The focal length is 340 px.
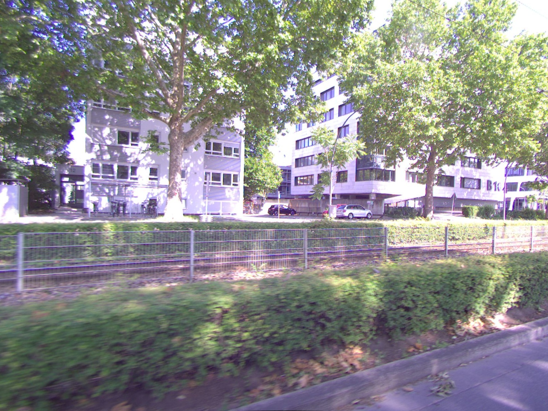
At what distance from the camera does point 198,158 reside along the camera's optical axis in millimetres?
32956

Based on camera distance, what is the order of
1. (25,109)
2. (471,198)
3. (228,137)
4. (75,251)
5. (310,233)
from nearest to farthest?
(75,251), (310,233), (25,109), (228,137), (471,198)

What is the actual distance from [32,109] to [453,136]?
93.7 feet

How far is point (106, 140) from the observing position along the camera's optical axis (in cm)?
2932

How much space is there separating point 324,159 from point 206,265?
22.8 m

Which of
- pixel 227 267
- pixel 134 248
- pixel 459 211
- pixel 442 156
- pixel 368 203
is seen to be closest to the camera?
pixel 227 267

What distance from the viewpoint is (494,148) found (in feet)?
101

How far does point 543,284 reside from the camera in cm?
472

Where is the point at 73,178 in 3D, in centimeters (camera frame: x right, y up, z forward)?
(-2210, 288, 3813)

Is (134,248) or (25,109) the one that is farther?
(25,109)

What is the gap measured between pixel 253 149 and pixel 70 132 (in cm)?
2690

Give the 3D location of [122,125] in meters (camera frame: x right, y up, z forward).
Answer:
(-13.11, 6.67, 29.83)

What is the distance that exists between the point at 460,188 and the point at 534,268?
55.6 m

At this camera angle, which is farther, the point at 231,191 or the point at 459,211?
the point at 459,211

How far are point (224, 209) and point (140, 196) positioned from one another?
26.0 feet

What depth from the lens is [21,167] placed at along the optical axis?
67.7 feet

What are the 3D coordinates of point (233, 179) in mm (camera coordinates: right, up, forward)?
(-4242, 2687, 36033)

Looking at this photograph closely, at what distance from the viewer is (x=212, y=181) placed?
37.7 metres

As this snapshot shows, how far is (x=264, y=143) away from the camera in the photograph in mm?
52271

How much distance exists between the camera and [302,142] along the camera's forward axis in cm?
6538

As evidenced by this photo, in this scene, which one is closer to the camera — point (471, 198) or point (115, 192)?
point (115, 192)

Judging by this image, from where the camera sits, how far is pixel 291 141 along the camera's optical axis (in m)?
64.3

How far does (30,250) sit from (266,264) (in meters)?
5.35
